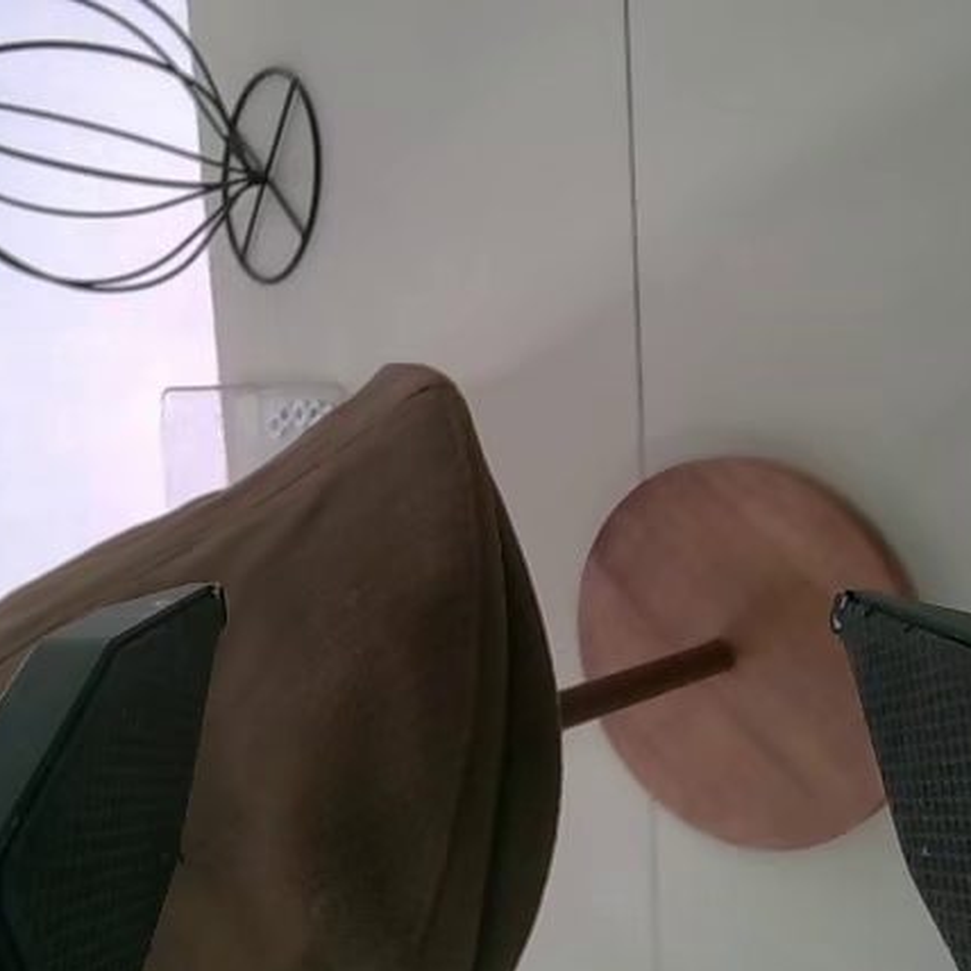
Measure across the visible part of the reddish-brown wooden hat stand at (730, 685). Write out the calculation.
Real size ≈ 13.8 cm
Opposite edges: (711, 834), (759, 460)
Size in the image = √((759 - 711)² + (834 - 460)²) = 377 px
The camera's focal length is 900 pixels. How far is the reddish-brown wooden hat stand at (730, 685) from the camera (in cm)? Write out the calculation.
Depth = focal length × real size / size in the image = 900 × 13.8 / 377 = 32.9 cm
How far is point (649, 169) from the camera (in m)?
0.332
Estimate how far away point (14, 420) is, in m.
0.660
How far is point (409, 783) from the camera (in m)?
0.121
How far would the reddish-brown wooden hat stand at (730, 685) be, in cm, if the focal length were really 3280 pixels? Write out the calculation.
Depth = focal length × real size / size in the image = 3280 × 13.8 / 377 = 120.1 cm
